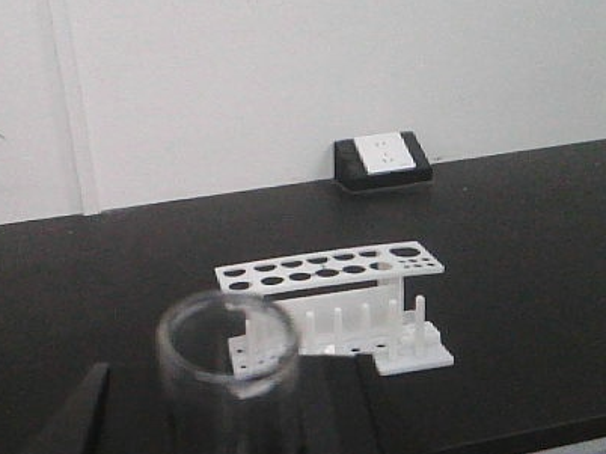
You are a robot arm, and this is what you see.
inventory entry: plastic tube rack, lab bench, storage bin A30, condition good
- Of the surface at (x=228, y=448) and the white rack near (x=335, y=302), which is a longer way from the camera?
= white rack near (x=335, y=302)
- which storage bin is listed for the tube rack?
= the tube rack is listed under storage bin A30.
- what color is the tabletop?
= black
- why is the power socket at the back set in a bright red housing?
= the socket's housing is actually black, not red.
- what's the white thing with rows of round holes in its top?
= a test tube rack
